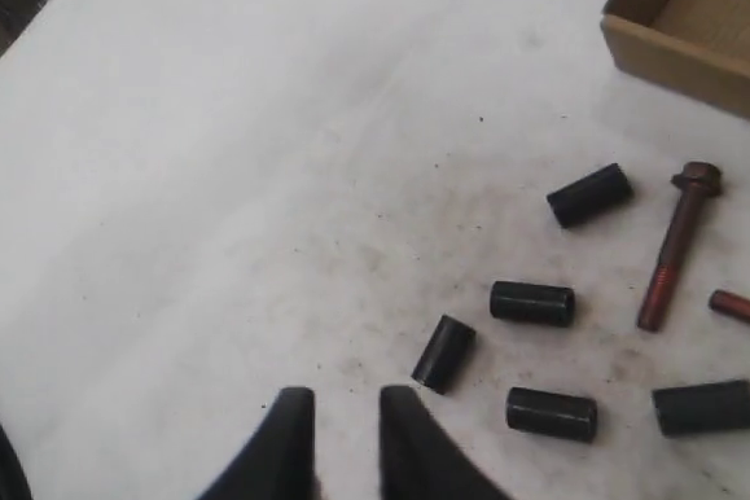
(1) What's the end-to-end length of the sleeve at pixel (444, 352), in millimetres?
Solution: 34
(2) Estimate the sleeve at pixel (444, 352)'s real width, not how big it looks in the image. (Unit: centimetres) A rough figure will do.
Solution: 2
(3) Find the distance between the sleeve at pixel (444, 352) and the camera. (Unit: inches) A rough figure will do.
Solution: 12
